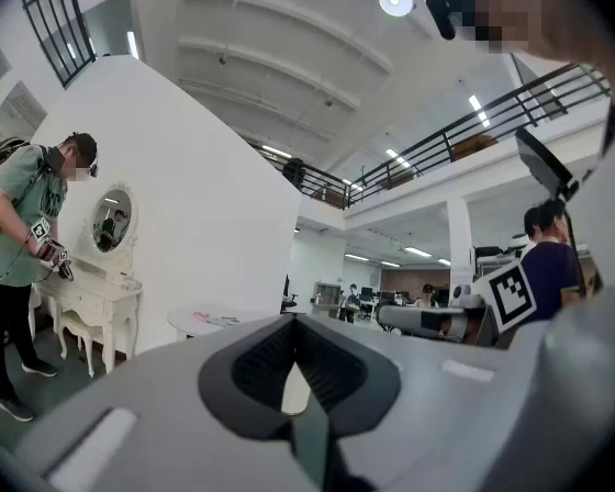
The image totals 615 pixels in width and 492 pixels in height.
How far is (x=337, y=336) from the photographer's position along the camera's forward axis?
8.0cm

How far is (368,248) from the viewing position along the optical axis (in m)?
5.766

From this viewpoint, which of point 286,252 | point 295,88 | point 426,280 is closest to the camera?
point 286,252

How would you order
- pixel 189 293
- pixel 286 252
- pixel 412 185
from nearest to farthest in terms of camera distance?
pixel 189 293, pixel 286 252, pixel 412 185

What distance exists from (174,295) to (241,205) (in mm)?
996

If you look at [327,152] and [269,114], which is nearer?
[269,114]

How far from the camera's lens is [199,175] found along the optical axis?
1.280 metres

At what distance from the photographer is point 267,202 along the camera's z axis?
61.80 inches

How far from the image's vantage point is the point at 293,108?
13.620 ft

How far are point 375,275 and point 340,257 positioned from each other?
8.337 ft

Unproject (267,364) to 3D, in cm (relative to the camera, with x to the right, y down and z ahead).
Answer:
(-2.0, 6.2, 7.5)

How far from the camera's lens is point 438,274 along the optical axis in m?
5.786

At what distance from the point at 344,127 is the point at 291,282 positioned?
16.483ft

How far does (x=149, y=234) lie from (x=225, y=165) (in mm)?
948

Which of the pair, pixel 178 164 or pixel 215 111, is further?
pixel 215 111

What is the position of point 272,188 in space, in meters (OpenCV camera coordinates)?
(-0.350, -0.591, 1.610)

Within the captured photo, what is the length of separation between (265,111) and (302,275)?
5.247 metres

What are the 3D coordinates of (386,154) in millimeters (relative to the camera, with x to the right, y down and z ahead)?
(2906, -3293, 5290)

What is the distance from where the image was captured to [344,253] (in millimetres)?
5322

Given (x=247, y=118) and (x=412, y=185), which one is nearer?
(x=412, y=185)

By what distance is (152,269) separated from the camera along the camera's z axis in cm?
104.8

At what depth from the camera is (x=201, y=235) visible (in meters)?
1.268

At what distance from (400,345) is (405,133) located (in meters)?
6.416
